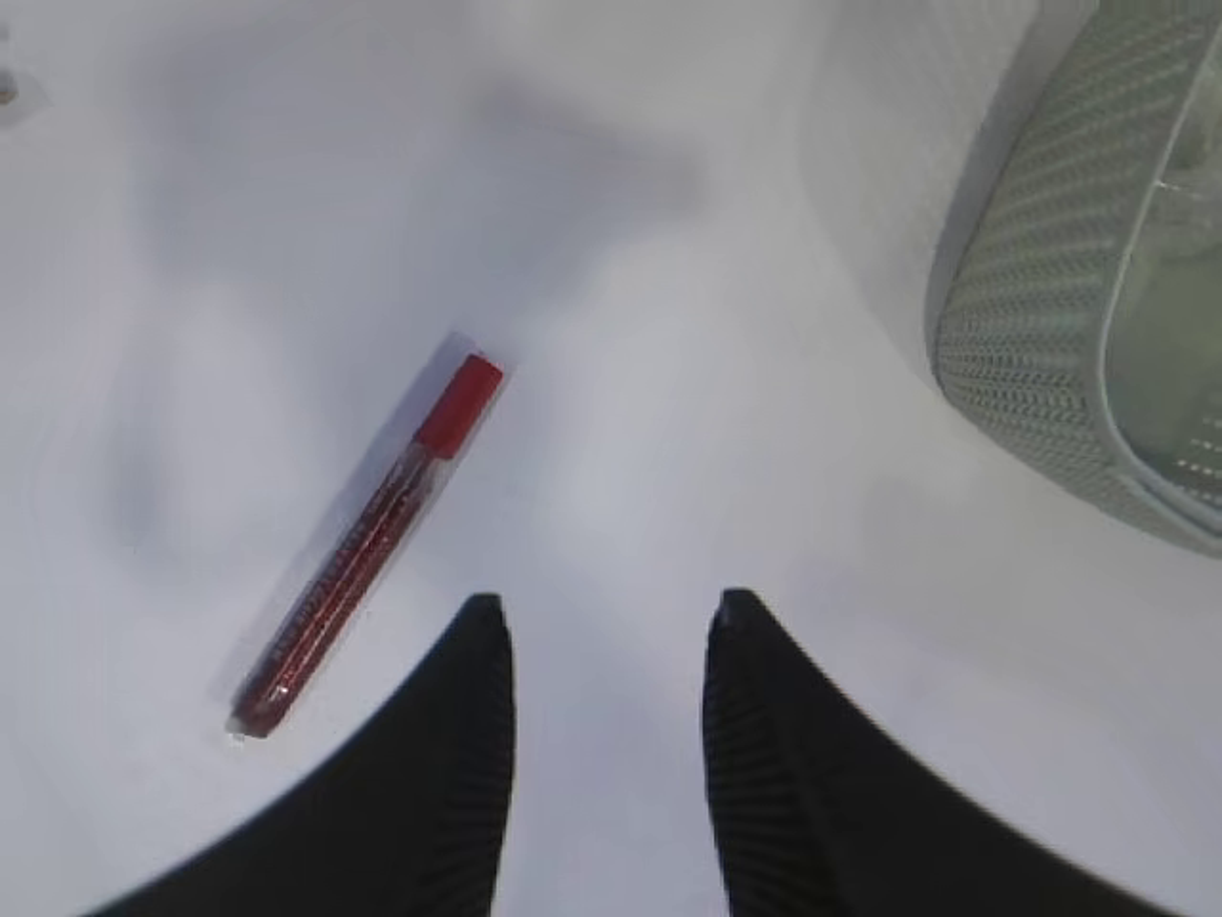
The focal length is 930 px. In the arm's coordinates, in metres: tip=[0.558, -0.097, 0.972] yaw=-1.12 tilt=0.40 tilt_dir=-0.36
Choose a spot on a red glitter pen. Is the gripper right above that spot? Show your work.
Red glitter pen: pixel (354, 564)
Spot straight below the gripper: (427, 424)
Gap right in the image ≈ -0.023 m
Gap up in the image ≈ -0.040 m
Image right, in the arm's axes = (cos(yaw), sin(yaw)) = (cos(-1.12), sin(-1.12)) = (0.436, -0.900)
Image up, in the arm's axes = (-sin(yaw), cos(yaw)) = (0.900, 0.436)
Move = gap right × image right + gap up × image up = -0.023 × (0.436, -0.900) + (-0.040) × (0.900, 0.436) = (-0.046, 0.003) m
Target = tip + move = (0.558, -0.097) + (-0.046, 0.003) = (0.512, -0.094) m
Length of the move = √((-0.046)² + 0.003²) = 0.046 m
Lined up (within 0.02 m)? 0.046 ≥ 0.02, so no
